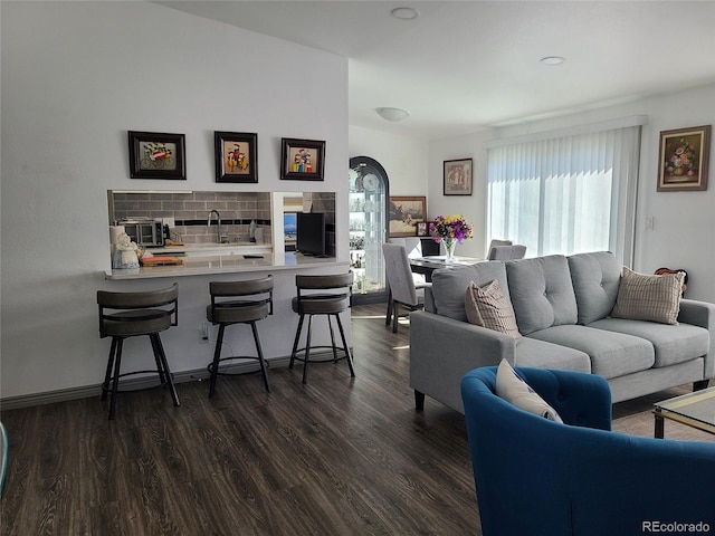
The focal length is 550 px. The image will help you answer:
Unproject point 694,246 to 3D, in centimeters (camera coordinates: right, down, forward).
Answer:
(293, -19, 475)

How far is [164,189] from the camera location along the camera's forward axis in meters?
4.15

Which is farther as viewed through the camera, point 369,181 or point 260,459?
point 369,181

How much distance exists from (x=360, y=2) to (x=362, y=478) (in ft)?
9.56

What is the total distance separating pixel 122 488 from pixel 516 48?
3.88 metres

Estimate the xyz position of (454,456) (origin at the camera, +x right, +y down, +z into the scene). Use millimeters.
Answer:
(531, 1034, 3000)

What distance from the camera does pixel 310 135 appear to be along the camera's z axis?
4664mm

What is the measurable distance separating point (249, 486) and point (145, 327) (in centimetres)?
144

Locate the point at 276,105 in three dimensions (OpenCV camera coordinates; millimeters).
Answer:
(-669, -1342, 4508)

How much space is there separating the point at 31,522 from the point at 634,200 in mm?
5276

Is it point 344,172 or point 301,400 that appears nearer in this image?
point 301,400

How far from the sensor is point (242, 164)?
4391 mm

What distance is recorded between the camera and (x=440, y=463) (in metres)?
2.91

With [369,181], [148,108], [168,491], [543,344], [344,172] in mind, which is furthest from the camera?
[369,181]

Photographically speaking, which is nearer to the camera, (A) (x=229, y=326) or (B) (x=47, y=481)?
(B) (x=47, y=481)

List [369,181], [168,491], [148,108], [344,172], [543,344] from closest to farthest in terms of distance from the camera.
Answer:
[168,491]
[543,344]
[148,108]
[344,172]
[369,181]

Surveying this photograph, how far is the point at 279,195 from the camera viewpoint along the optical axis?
19.4 ft

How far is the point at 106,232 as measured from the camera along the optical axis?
13.1 ft

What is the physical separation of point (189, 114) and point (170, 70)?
13.1 inches

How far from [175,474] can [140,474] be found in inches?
7.4

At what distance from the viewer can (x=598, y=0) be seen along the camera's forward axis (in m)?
3.24

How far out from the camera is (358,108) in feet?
20.9

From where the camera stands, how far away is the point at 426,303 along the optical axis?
3688 millimetres
